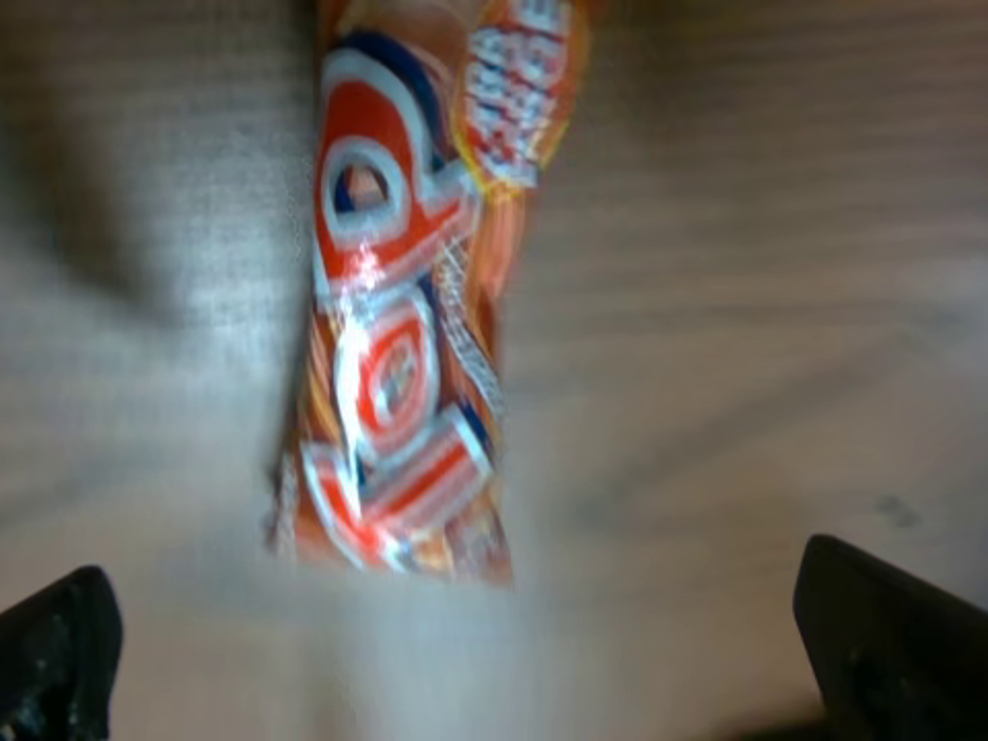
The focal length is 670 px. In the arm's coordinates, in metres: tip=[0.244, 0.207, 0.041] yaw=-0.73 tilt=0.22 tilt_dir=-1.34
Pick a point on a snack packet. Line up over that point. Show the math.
Snack packet: at (451, 73)
Going straight down, the gripper lands at: (393, 402)
Gap right in the image ≈ 0.008 m
Gap up in the image ≈ 0.066 m
Image right, in the arm's axes = (cos(yaw), sin(yaw)) = (cos(-0.73), sin(-0.73)) = (0.745, -0.667)
Image up, in the arm's axes = (-sin(yaw), cos(yaw)) = (0.667, 0.745)
Move = gap right · image right + gap up · image up = 0.008 · (0.745, -0.667) + 0.066 · (0.667, 0.745) = (0.050, 0.044) m
New position = tip + move = (0.244, 0.207) + (0.050, 0.044) = (0.294, 0.251) m
Length of the move = √(0.050² + 0.044²) = 0.067 m
Lined up before moving (within 0.02 m)? 0.067 ≥ 0.02, so no
